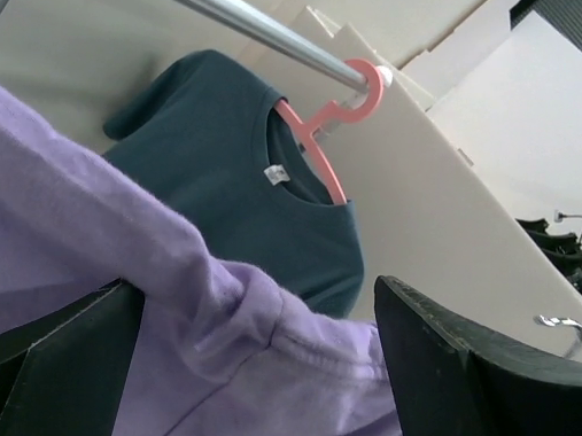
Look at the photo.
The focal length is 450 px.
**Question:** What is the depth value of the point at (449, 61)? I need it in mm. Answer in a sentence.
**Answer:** The point at (449, 61) lies at roughly 1646 mm from the camera.

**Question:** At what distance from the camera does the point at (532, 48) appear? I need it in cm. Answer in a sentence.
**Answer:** The point at (532, 48) has a depth from the camera of 180.4 cm.

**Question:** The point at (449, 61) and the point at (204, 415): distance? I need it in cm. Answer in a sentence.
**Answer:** Taking depth into account, the point at (449, 61) and the point at (204, 415) are 172.4 cm apart.

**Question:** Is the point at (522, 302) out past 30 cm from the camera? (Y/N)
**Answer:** Y

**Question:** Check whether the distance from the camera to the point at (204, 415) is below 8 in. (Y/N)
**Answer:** Y

